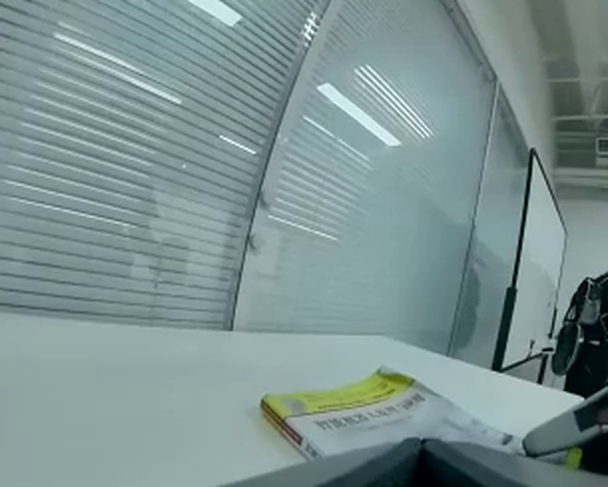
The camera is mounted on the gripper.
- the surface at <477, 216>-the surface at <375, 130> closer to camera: surface at <375, 130>
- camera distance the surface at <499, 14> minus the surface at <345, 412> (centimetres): 113
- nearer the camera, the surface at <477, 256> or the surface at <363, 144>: surface at <363, 144>
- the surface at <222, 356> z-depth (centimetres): 45
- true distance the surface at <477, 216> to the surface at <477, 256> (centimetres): 21
